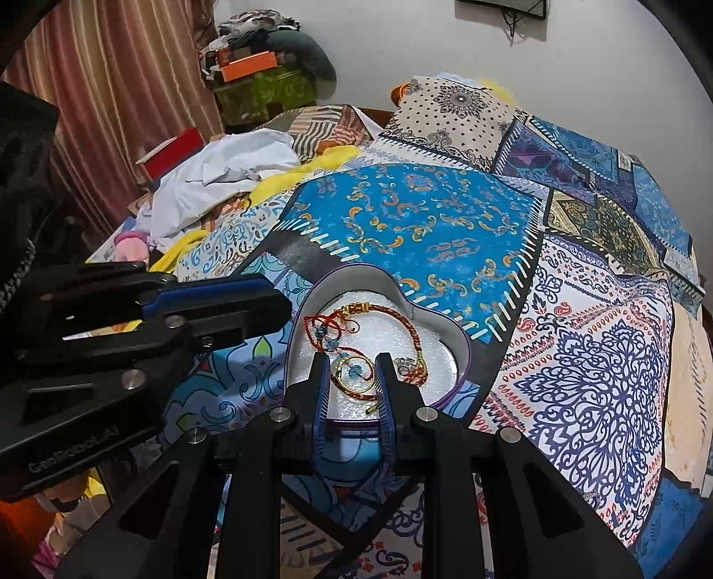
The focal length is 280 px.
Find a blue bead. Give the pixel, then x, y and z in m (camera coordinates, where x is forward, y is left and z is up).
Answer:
(352, 372), at (0.144, -0.003, -0.041)

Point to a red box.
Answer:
[171,153]

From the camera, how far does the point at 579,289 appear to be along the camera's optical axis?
0.169 m

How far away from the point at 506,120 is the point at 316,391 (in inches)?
22.65

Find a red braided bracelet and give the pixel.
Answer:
[396,314]

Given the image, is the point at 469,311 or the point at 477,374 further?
the point at 469,311

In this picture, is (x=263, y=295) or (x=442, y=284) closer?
(x=263, y=295)

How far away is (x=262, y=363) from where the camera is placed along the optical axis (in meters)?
0.172

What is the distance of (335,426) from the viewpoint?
0.123 metres

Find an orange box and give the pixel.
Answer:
(247, 64)

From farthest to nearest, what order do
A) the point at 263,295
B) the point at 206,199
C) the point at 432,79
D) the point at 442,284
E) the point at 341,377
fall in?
the point at 206,199
the point at 432,79
the point at 442,284
the point at 341,377
the point at 263,295

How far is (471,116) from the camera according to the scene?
1.296ft

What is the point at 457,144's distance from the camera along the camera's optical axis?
0.402 meters

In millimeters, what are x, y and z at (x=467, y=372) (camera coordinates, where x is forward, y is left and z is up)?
(126, -61, -39)

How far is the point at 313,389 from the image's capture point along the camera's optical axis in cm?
9.3

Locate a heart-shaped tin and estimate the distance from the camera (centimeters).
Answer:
[461,343], 13.7 centimeters

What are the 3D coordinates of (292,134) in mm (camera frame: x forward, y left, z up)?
(833, 190, 559)

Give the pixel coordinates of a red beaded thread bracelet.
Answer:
(327, 332)

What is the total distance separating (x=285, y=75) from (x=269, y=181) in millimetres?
1256

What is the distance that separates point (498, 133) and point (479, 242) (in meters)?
0.373

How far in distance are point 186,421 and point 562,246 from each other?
0.329 m

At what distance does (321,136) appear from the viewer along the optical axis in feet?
2.617

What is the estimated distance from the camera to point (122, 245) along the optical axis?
0.476m
